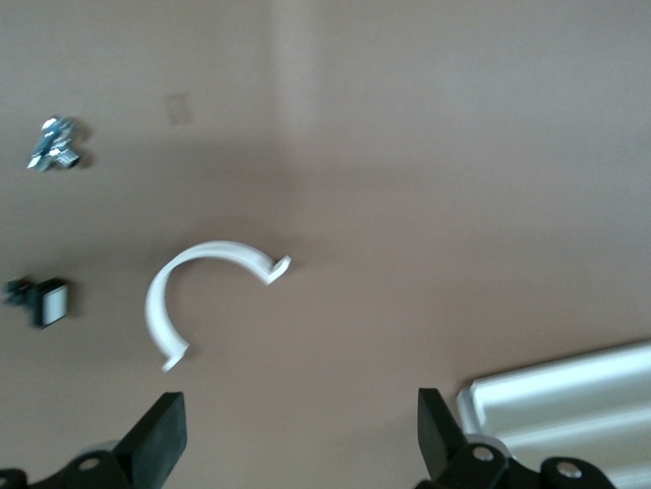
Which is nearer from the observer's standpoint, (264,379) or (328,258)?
(328,258)

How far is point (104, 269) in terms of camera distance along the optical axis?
45.3cm

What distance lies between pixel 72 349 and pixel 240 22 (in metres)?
0.431

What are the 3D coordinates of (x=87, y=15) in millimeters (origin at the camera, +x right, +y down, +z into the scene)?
(-227, -219, 368)

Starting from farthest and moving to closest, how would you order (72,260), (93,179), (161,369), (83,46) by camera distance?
(161,369) → (72,260) → (93,179) → (83,46)

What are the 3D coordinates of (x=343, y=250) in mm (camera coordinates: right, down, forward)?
(16, 1, 448)

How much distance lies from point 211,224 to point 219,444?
0.315 meters

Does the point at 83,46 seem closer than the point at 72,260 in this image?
Yes

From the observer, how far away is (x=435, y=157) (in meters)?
0.414

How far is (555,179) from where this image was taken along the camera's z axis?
1.388 feet

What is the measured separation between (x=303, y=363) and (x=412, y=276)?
0.574 ft

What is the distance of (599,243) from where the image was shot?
44.7 centimetres

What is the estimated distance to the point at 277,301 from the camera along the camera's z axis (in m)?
0.468

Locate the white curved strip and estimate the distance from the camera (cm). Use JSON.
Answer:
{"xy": [198, 250], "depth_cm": 43.7}

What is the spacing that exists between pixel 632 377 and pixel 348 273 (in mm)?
374

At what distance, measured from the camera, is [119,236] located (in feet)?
1.445

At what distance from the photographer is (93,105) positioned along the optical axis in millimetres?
394

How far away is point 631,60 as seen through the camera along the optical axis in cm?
38.4
